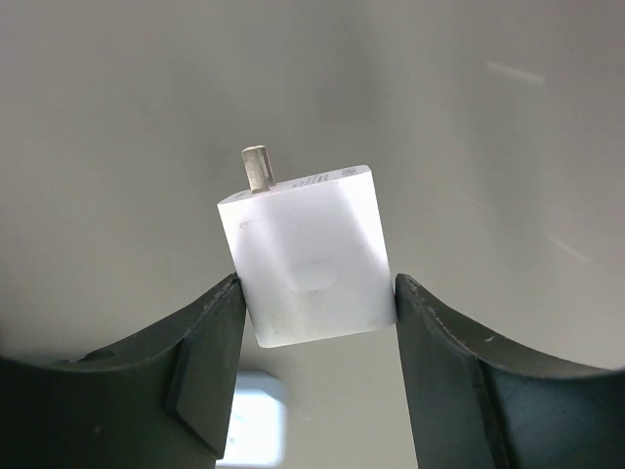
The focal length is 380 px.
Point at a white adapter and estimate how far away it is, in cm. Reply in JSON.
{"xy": [305, 236], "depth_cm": 12.7}
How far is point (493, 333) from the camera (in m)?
0.088
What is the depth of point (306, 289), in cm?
13.1
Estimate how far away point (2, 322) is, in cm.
22.8
